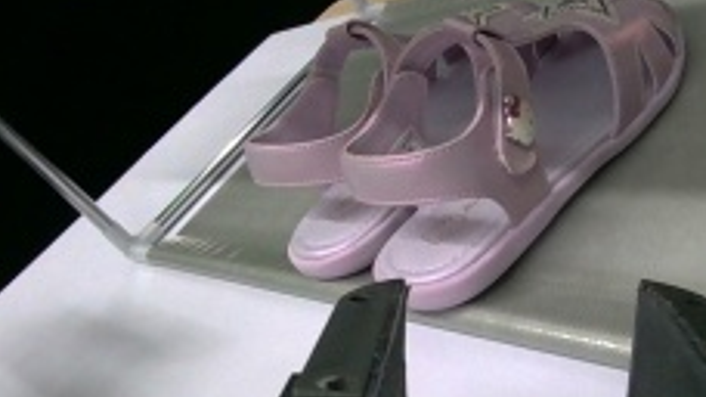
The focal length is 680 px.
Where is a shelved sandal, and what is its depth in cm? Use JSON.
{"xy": [484, 162], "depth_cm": 21.0}
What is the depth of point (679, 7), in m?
0.310
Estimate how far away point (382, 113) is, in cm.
25.6
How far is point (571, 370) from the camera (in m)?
0.205
